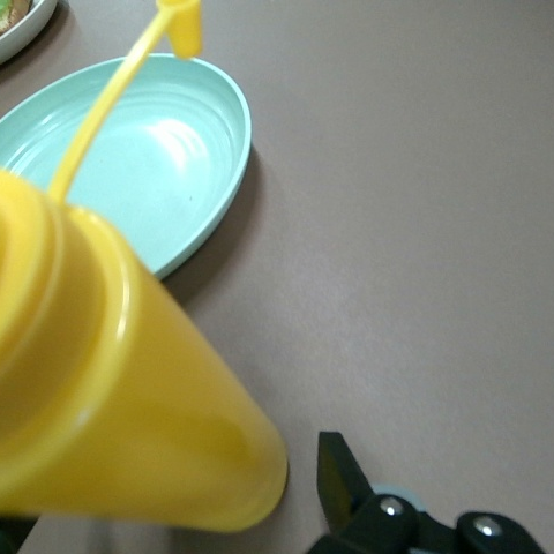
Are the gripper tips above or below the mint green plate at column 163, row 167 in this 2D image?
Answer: below
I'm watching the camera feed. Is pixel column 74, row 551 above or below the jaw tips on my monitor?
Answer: below
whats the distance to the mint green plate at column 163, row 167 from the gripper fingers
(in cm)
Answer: 16.8 centimeters
